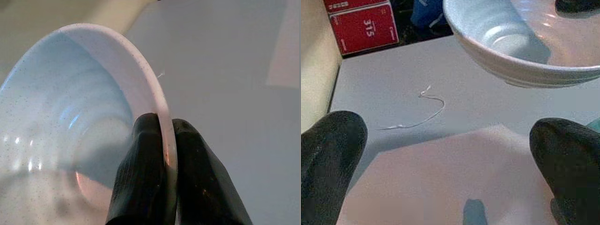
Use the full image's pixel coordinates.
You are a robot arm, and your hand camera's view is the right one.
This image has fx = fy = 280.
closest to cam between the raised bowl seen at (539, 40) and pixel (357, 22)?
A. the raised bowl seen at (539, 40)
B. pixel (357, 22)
A
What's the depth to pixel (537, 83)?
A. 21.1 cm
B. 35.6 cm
A
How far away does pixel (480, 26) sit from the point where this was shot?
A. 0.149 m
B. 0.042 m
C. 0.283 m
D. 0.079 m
C
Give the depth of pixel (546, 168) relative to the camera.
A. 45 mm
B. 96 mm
B
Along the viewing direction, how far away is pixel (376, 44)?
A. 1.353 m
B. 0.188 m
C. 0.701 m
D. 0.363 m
C
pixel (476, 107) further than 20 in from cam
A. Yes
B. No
B
